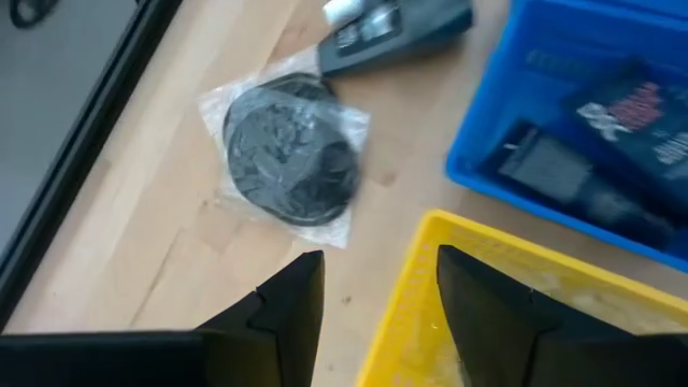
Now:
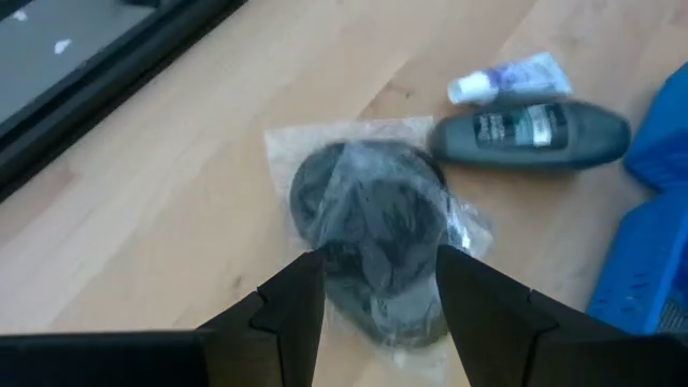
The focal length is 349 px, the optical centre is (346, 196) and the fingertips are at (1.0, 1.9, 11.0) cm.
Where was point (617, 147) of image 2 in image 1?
[458, 12]
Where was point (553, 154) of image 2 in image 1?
[397, 39]
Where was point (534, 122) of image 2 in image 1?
[377, 17]
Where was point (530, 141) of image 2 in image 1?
[375, 33]
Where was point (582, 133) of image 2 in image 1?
[416, 12]
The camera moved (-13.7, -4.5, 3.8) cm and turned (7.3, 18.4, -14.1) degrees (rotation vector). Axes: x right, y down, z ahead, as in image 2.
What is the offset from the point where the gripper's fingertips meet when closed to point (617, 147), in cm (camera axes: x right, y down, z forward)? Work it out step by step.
In image 1: (458, 12)
Lens distortion: small
Corrected for the turn = (458, 12) rotated by (-7.3, -18.4, 14.1) degrees = (372, 90)
Disparity in x = 372 - 617 = -245 px
Pixels from centre = 372 - 346 = 26 px
Depth = (focal length * move right - pixels from centre * move ahead) / disparity = (349 * (-13.7) - 26 * 3.8) / (-245) = (-4781.3 - 98.8) / (-245) = -4880.1 / (-245) = 19.9 cm
Right of the camera: about 15.7 cm
Down from the camera: about -2.8 cm
From the fingertips = (right, down, depth) - fingertips = (15.7, -2.8, 19.9) - (1.0, 1.9, 11.0) = (14.7, -4.7, 8.9) cm
Between the fingers? no
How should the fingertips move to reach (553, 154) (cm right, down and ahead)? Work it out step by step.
In image 1: (397, 39)
Lens distortion: small
Corrected for the turn = (397, 39) rotated by (-7.3, -18.4, 14.1) degrees = (315, 94)
Disparity in x = 315 - 553 = -238 px
Pixels from centre = 315 - 346 = -31 px
Depth = (focal length * move right - pixels from centre * move ahead) / disparity = (349 * (-13.7) - (-31) * 3.8) / (-238) = (-4781.3 - (-117.8)) / (-238) = -4663.5 / (-238) = 19.6 cm
Right of the camera = (x - centre x) * depth / focal length = (553 - 346) * 19.6 / 349 = 11.6 cm
Down from the camera = (y - centre y) * depth / focal length = (154 - 196) * 19.6 / 349 = -2.4 cm
From the fingertips = (right, down, depth) - fingertips = (11.6, -2.4, 19.6) - (1.0, 1.9, 11.0) = (10.6, -4.3, 8.6) cm
Between the fingers? no
